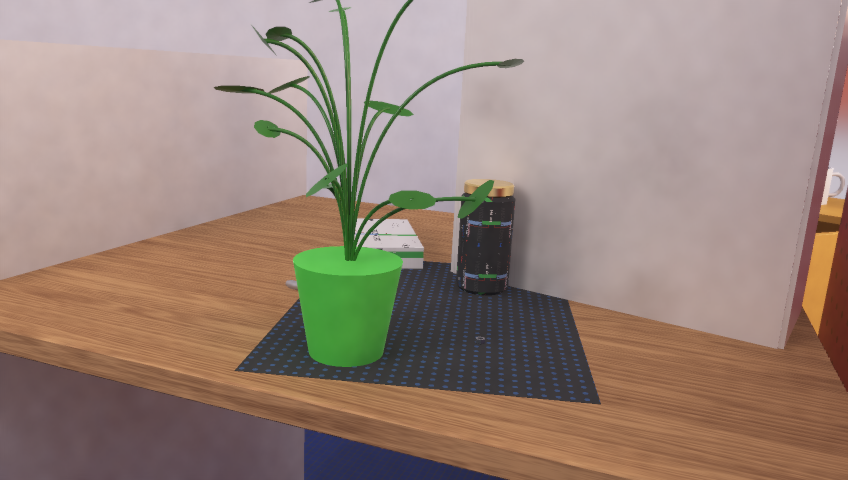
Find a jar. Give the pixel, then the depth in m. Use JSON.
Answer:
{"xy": [486, 240], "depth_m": 0.903}

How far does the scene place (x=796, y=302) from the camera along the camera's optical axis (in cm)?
82.8

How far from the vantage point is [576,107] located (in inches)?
34.44

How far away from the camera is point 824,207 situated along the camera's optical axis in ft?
5.323

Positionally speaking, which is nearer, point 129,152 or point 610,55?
point 610,55

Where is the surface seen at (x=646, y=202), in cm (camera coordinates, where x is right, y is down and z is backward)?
(27.5, -4.6, -84.5)

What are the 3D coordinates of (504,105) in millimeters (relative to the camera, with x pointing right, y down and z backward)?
(110, -184, -931)

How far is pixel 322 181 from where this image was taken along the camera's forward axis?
0.617 metres

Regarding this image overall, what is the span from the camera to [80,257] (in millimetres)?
1009

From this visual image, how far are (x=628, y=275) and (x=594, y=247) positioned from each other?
56mm

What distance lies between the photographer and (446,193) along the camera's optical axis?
4745mm

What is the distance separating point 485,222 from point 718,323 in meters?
0.310

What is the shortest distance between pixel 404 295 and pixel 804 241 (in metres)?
0.481

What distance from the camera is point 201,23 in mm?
3229

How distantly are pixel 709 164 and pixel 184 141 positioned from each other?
0.850 meters

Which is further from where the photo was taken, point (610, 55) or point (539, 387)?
point (610, 55)

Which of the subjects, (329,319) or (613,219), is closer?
(329,319)

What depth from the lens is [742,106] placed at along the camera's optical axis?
30.16 inches
